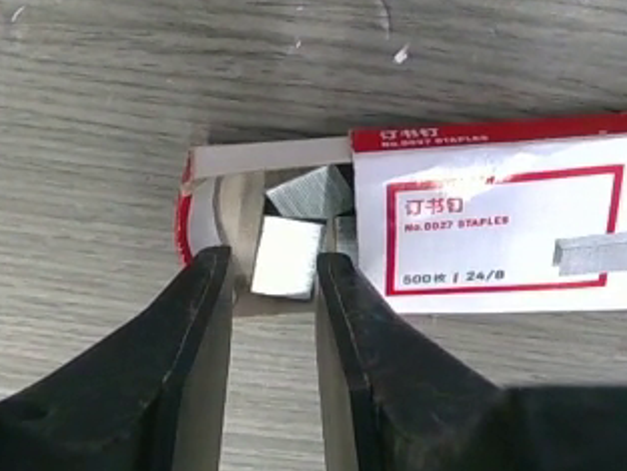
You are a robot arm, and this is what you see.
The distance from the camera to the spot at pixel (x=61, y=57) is 0.142 metres.
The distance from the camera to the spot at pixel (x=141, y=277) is 0.170 metres.
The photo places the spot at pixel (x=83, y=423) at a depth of 0.071 metres.
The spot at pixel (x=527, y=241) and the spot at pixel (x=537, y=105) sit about 0.026 metres from each other.
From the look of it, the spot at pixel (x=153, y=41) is 0.140 metres from the camera.
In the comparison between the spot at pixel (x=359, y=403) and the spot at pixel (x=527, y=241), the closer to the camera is the spot at pixel (x=359, y=403).
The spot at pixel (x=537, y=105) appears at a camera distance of 0.147 metres.
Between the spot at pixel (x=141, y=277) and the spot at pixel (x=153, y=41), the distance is 0.054 metres.
